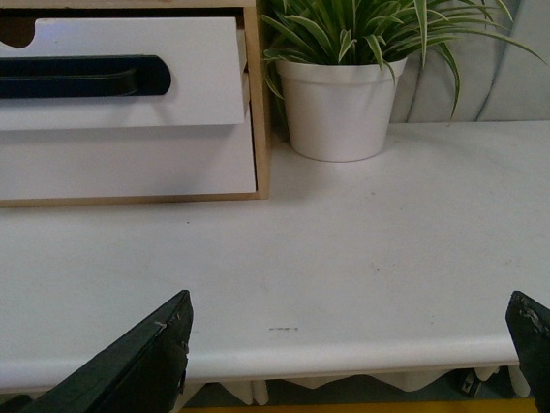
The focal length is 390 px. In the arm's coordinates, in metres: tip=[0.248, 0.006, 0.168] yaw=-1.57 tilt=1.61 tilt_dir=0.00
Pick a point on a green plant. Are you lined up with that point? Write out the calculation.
Green plant: pixel (353, 19)
Spot straight below the gripper: below the picture
Offset right in the picture ≈ 0.045 m
Offset up in the picture ≈ 0.428 m
Picture right, in the arm's axes = (cos(yaw), sin(yaw)) = (cos(-1.57), sin(-1.57)) = (0.001, -1.000)
Picture up, in the arm's axes = (-sin(yaw), cos(yaw)) = (1.000, 0.001)
Move = offset right · picture right + offset up · picture up = 0.045 · (0.001, -1.000) + 0.428 · (1.000, 0.001) = (0.428, -0.045) m
Goal = tip + move = (0.248, 0.006) + (0.428, -0.045) = (0.676, -0.039) m
Length of the move = √(0.428² + (-0.045)²) = 0.430 m
Lined up (within 0.02 m)? 0.430 ≥ 0.02, so no
